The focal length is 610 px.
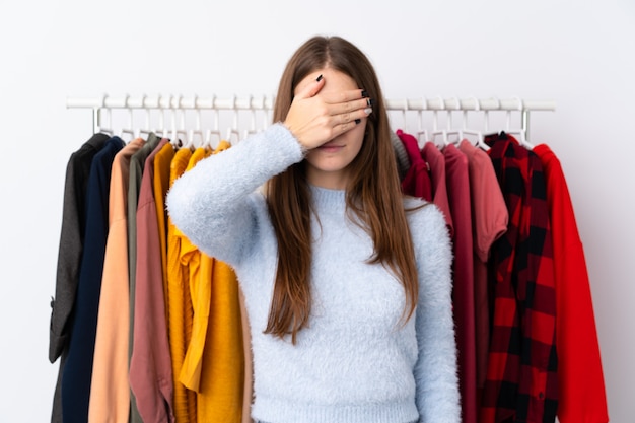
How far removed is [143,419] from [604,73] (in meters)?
2.05

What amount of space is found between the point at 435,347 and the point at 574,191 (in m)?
1.37

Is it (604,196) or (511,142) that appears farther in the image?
(604,196)

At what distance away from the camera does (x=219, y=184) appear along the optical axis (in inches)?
42.8

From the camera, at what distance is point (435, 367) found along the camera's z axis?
1.29 m

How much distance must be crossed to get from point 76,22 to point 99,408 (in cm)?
147

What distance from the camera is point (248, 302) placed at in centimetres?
128

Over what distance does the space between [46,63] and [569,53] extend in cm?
199

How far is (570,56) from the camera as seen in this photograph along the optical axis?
91.7 inches

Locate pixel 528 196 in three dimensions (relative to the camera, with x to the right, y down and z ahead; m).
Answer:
(0.56, -0.04, 1.62)

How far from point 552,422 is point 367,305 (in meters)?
0.72

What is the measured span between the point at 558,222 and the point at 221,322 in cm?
93

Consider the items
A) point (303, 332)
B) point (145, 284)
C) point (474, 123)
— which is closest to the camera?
point (303, 332)

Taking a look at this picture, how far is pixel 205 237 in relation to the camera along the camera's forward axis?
44.8 inches

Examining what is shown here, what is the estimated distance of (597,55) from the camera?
234 centimetres

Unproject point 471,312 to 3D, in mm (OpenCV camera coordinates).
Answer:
(396, 261, 1570)

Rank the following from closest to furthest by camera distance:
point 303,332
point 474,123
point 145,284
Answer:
1. point 303,332
2. point 145,284
3. point 474,123

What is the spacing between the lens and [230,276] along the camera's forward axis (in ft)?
5.08

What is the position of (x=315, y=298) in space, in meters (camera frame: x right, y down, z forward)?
(0.00, 0.17, 1.22)

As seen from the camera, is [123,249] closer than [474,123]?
Yes

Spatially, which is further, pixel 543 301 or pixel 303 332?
pixel 543 301

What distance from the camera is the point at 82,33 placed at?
2.28m

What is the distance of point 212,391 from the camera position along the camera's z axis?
1550 millimetres
